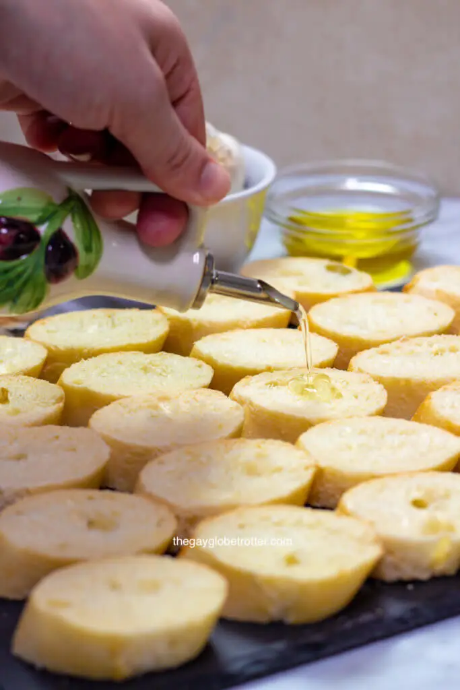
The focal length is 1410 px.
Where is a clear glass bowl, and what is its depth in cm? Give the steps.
Location: (354, 213)
Endpoints: (266, 200), (432, 222)
Apparent size = sqrt((432 - 266)^2 + (222 - 200)^2) = 167 px
True size: about 9.4 cm
Depth = focal length * true size / apparent size = 1410 * 9.4 / 167 = 79.4 cm
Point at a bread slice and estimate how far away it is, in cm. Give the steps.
Location: (119, 617)
Endpoints: (13, 636), (225, 597)
Apparent size = sqrt((225 - 13)^2 + (636 - 597)^2) = 216 px
True size: about 7.0 cm
Depth = focal length * true size / apparent size = 1410 * 7.0 / 216 = 45.7 cm
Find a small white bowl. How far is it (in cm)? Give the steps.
Location: (239, 214)
Endpoints: (219, 268), (264, 153)
Apparent size = sqrt((264 - 219)^2 + (268 - 153)^2) = 123 px
True size: about 6.4 cm
Depth = focal length * true size / apparent size = 1410 * 6.4 / 123 = 73.4 cm
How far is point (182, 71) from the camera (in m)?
0.537
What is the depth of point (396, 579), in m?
0.502
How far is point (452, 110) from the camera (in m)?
0.928
